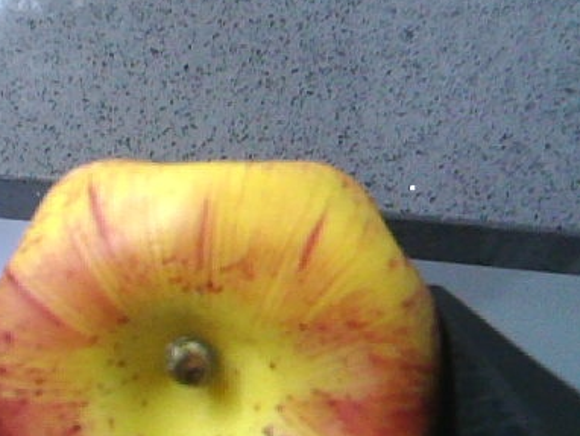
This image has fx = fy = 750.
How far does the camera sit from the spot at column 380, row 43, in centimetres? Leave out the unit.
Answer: 39.6
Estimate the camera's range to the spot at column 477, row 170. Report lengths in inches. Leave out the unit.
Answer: 14.3
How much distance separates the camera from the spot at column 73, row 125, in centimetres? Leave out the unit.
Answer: 34.2
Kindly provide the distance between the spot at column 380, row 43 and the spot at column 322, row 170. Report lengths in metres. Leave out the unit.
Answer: 0.309
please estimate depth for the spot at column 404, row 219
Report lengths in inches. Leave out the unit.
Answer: 13.6
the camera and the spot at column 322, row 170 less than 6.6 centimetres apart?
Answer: No
